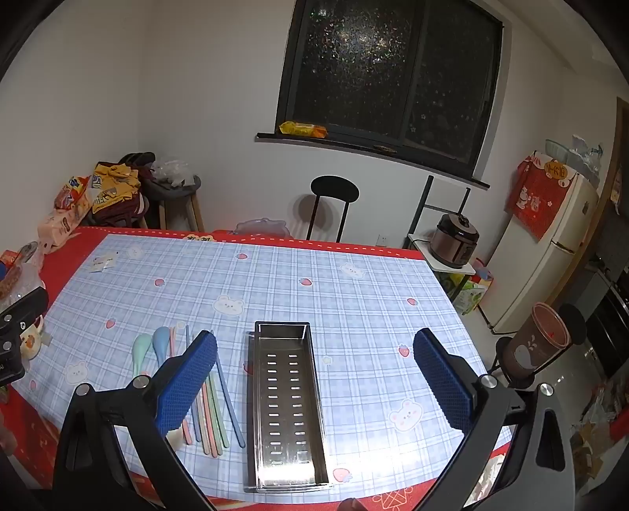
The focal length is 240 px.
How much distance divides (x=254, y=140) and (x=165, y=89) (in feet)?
2.10

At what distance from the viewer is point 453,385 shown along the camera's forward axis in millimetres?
67

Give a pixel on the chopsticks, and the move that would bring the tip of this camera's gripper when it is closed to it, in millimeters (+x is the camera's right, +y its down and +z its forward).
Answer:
(230,409), offset (-127, 190, 176)

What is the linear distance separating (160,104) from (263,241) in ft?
3.66

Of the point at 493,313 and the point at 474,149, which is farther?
the point at 493,313

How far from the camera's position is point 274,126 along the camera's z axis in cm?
113.1

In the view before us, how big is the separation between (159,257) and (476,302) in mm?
1994

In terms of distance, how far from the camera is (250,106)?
1052 mm

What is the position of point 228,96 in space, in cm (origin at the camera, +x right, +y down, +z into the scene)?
(-44.3, -86.7, 100.0)

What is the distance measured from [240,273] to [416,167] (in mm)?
1246

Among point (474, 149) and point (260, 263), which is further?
point (474, 149)

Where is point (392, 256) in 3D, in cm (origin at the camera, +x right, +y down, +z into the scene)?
(24.6, -1.4, 71.8)

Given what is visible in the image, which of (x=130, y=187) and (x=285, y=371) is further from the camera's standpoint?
(x=130, y=187)

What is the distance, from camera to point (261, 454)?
0.799 feet

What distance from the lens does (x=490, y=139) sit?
3.928 feet

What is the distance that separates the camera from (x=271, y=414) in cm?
31.5

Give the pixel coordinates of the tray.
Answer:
(285, 401)

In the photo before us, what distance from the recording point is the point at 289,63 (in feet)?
3.18

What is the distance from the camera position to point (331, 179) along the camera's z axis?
1.16 m
